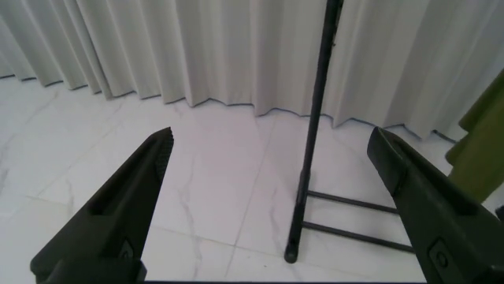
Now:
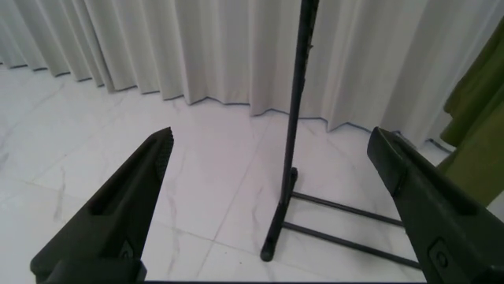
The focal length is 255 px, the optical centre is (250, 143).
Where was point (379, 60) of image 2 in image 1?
[383, 55]
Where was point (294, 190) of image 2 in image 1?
[309, 189]
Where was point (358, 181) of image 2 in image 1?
[370, 175]
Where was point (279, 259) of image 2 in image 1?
[304, 259]
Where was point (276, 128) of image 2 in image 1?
[282, 127]
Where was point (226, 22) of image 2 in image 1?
[227, 22]
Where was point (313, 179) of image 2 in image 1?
[325, 177]
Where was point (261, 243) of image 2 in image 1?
[283, 245]
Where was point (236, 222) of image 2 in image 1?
[255, 225]
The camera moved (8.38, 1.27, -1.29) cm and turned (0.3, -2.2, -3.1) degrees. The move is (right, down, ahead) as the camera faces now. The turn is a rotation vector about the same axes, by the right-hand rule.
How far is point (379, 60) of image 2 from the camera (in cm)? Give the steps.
In image 1: (383, 55)
Lens distortion: small
Without the rotation = (383, 55) rotated by (-0.3, 2.2, 3.1) degrees = (400, 62)
Parallax in x = 400 - 379 = 21 px
Pixels from centre = 400 - 250 = 150 px
Depth = (focal length * move right - pixels from centre * move ahead) / parallax = (255 * 8.38 - 150 * (-1.29)) / 21 = (2136.9 - (-193.5)) / 21 = 2330.4 / 21 = 111.0 cm
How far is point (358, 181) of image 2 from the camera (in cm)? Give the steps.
In image 1: (370, 175)
Lens distortion: small
Without the rotation = (370, 175) rotated by (-0.3, 2.2, 3.1) degrees = (380, 184)
Parallax in x = 380 - 358 = 22 px
Pixels from centre = 380 - 250 = 130 px
Depth = (focal length * move right - pixels from centre * move ahead) / parallax = (255 * 8.38 - 130 * (-1.29)) / 22 = (2136.9 - (-167.7)) / 22 = 2304.6 / 22 = 104.8 cm
